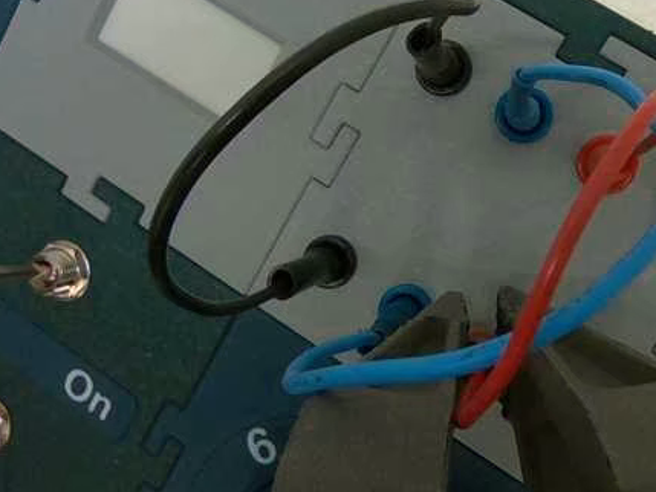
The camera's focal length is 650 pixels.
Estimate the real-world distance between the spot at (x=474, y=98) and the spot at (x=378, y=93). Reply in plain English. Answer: Measured in 3D, the distance from the spot at (x=474, y=98) to the spot at (x=378, y=93) is 2.4 cm.
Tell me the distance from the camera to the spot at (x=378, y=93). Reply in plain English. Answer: The scene depth at the spot at (x=378, y=93) is 16.1 cm.
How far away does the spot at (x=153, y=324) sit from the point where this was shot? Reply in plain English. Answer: From the viewpoint of this photo, the spot at (x=153, y=324) is 19.1 cm away.
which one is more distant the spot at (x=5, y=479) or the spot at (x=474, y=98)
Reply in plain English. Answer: Between the spot at (x=5, y=479) and the spot at (x=474, y=98), the object deeper in the scene is the spot at (x=5, y=479).
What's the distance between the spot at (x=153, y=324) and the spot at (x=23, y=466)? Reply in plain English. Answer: The real-world distance between the spot at (x=153, y=324) and the spot at (x=23, y=466) is approximately 6.2 cm.
